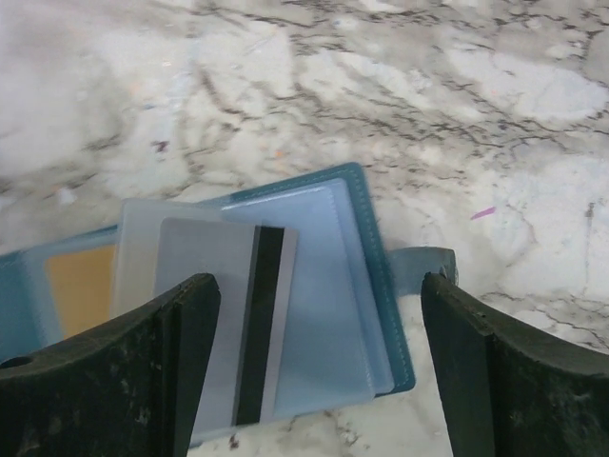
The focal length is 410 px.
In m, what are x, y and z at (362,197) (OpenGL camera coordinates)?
(0.025, 0.013, -0.175)

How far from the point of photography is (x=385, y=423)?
19.0 centimetres

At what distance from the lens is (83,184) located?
18.3 cm

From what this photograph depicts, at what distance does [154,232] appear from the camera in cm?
16.2

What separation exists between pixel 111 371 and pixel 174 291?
0.148 ft

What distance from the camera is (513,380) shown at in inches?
2.78

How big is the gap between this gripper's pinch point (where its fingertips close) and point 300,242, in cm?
2.5

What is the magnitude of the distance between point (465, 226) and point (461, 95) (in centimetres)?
5.7

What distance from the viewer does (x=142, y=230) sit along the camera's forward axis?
0.533 feet

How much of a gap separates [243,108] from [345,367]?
119 mm

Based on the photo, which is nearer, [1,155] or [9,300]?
[9,300]

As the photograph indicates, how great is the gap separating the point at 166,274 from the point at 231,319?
0.100 ft

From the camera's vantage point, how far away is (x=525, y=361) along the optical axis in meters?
0.07

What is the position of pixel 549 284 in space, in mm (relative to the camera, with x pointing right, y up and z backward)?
(114, -26, -183)

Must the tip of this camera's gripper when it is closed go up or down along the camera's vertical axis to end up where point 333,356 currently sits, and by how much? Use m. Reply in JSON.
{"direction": "down", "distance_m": 0.034}

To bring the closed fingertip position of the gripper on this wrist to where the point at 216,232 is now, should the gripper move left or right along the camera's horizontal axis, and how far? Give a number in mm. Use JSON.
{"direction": "left", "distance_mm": 39}

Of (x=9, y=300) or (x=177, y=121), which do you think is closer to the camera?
(x=9, y=300)

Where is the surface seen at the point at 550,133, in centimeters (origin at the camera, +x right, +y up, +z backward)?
(11.0, 4.2, -17.7)

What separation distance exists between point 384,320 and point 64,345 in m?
0.12

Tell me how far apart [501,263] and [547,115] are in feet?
0.23

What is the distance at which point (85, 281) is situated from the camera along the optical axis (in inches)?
6.32

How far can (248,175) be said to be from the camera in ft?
0.59

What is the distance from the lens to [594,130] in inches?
6.93

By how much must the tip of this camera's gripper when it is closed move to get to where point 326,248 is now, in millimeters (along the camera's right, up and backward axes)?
(4, 11, -21)
